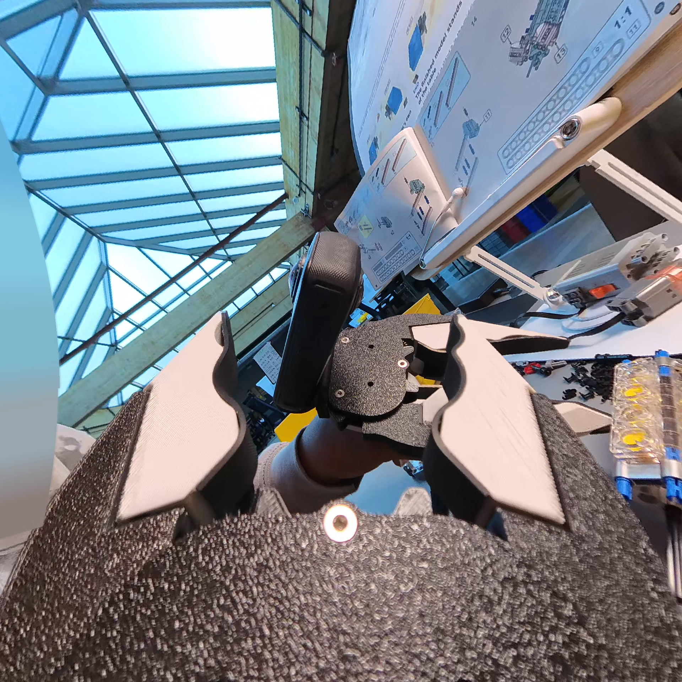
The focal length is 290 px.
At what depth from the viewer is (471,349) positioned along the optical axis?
4.16 inches

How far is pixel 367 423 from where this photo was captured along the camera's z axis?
0.160m

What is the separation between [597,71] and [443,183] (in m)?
0.144

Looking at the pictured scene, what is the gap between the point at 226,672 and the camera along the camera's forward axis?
0.037 metres

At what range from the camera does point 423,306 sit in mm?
677

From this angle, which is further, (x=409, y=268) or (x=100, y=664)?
(x=409, y=268)

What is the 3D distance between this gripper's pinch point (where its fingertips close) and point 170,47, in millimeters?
5202

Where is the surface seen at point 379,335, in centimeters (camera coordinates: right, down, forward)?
(2.7, -0.4, 19.9)

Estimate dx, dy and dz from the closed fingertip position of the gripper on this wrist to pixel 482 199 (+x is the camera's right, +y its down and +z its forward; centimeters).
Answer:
(13.3, -11.8, 11.7)

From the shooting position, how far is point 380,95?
1.184 feet

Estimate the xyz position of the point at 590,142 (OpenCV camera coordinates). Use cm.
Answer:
(16.6, -13.2, 19.0)

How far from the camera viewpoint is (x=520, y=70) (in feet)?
0.674

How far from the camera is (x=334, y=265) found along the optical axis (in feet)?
0.392

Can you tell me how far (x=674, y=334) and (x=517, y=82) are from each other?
215 millimetres

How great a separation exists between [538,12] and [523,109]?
49 millimetres

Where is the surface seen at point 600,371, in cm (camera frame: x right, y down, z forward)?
(20.9, 2.4, 23.0)

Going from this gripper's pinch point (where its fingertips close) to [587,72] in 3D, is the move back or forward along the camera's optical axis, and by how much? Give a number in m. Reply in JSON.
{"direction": "forward", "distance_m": 0.019}

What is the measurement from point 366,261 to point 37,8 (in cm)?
489.6

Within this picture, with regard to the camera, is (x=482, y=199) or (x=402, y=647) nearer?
(x=402, y=647)

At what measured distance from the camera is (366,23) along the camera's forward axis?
0.398 meters

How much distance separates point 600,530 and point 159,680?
0.076 meters

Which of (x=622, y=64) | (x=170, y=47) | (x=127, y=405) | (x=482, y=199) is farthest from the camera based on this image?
(x=170, y=47)

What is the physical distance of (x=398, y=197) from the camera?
34.3 cm

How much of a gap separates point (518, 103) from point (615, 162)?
8.7 cm

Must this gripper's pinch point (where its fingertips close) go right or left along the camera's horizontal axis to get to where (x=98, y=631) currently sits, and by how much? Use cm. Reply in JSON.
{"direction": "left", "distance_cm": 3.4}

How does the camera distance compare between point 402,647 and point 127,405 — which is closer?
point 402,647

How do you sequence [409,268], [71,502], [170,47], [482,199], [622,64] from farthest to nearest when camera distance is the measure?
[170,47], [409,268], [482,199], [622,64], [71,502]
